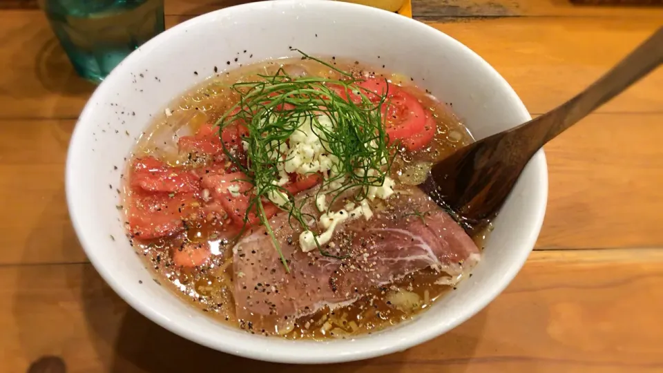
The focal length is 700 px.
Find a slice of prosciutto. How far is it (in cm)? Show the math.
Pixel: (351, 262)
Opposite edges: (235, 289), (461, 229)
Span in pixels = √((461 − 235)² + (289 − 229)²) = 234 px
Real span ≈ 9.4 cm
Distance = focal length × real span ÷ span in pixels = 700 × 9.4 ÷ 234 = 28.1 cm
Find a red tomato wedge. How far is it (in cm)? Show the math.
Pixel: (392, 108)
Opposite edges: (330, 85), (423, 127)
Span in pixels = √((423 − 330)² + (127 − 85)²) = 102 px
Real span ≈ 4.8 cm
Distance = focal length × real span ÷ span in pixels = 700 × 4.8 ÷ 102 = 32.9 cm
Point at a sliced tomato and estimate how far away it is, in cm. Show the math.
Pixel: (160, 213)
Opposite edges: (127, 217), (199, 206)
Span in pixels = √((199 − 127)² + (217 − 206)²) = 73 px
Real span ≈ 3.1 cm
Distance = focal length × real span ÷ span in pixels = 700 × 3.1 ÷ 73 = 29.7 cm
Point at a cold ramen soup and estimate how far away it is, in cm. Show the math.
Pixel: (298, 197)
Opposite edges: (123, 184), (477, 239)
Span in pixels = √((477 − 123)² + (239 − 184)²) = 358 px
Real span ≈ 14.9 cm
Distance = focal length × real span ÷ span in pixels = 700 × 14.9 ÷ 358 = 29.1 cm
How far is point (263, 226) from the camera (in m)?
0.285
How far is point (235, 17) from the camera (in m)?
0.326
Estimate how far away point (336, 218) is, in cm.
28.1
